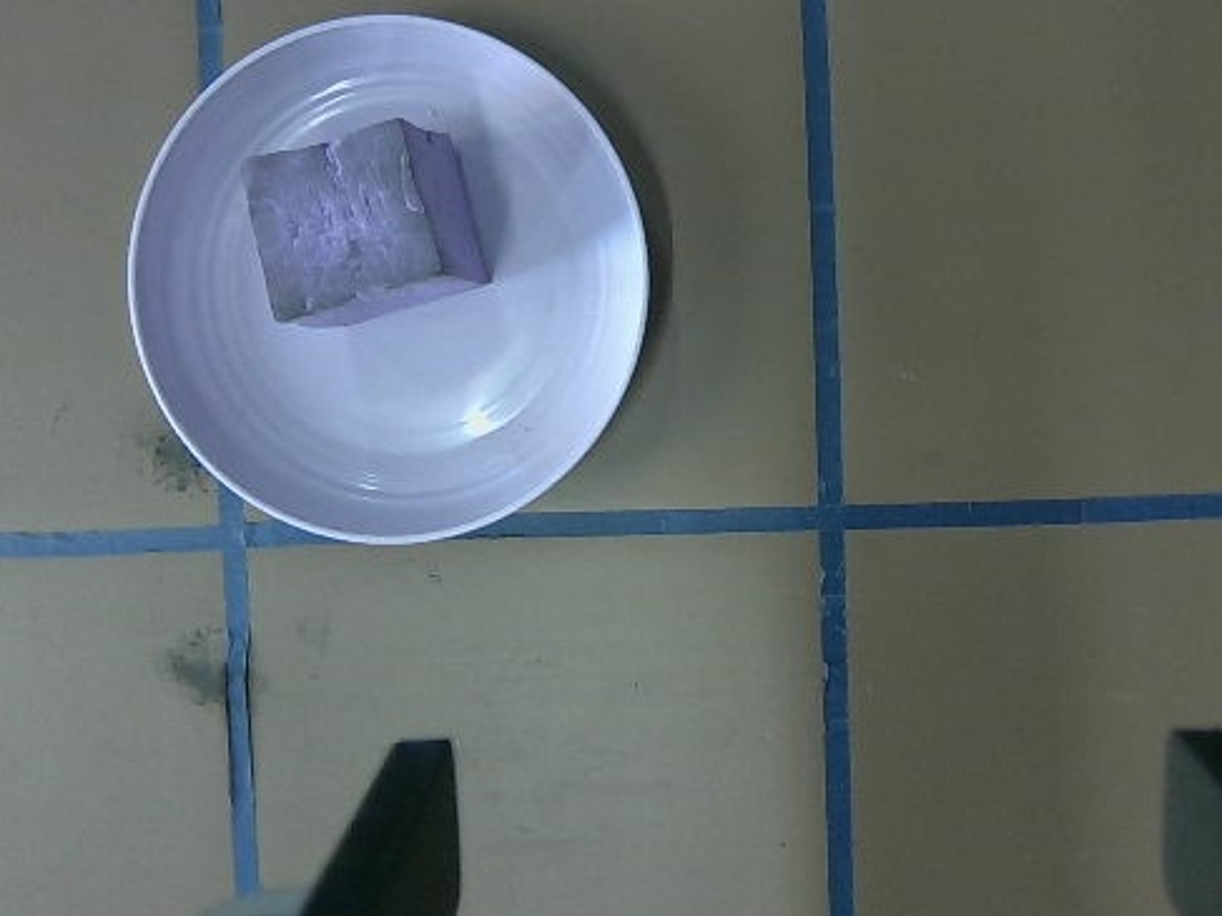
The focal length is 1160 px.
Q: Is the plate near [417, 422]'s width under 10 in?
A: Yes.
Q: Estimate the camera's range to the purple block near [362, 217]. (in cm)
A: Around 40.1 cm.
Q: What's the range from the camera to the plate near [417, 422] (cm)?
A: Around 45.8 cm.
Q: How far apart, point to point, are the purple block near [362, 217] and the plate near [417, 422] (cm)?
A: Around 9.5 cm.
